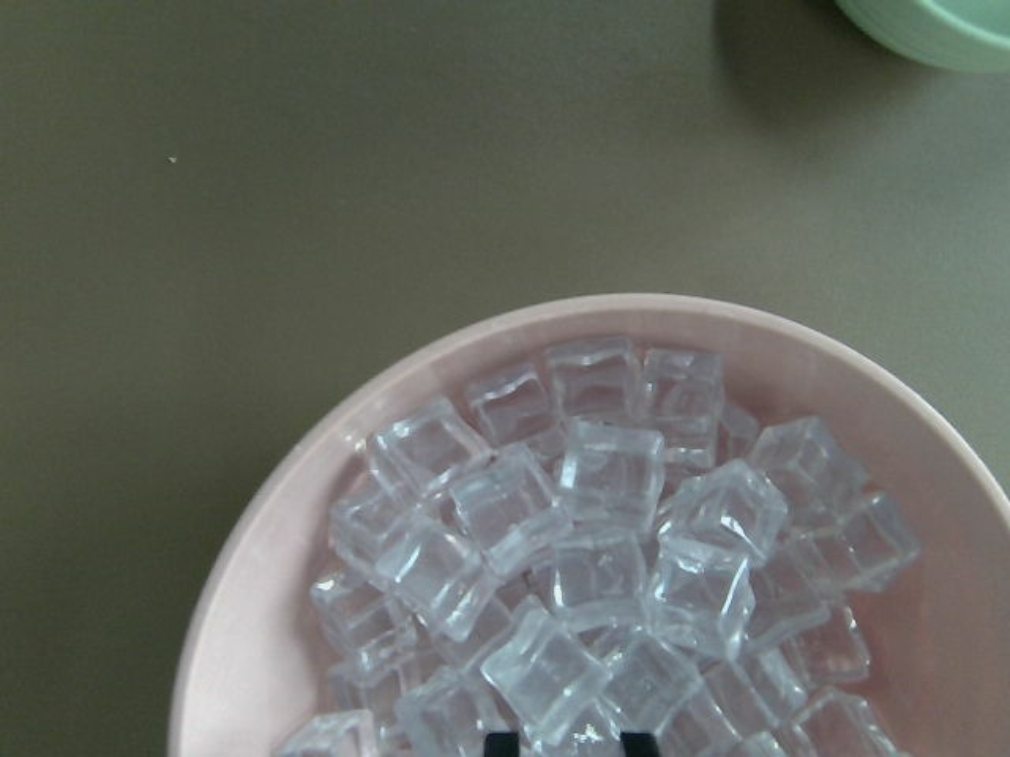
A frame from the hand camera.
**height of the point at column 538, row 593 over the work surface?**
0.058 m

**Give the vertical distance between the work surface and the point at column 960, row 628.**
0.073 m

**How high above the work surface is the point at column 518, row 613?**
0.057 m

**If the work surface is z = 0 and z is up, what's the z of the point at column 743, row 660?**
0.056 m

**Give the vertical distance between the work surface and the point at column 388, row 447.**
0.061 m

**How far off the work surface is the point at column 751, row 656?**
0.056 m

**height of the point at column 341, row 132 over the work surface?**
0.000 m

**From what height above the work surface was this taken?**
0.254 m

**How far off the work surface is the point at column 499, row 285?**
0.000 m

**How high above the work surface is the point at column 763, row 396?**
0.057 m

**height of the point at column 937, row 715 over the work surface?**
0.064 m

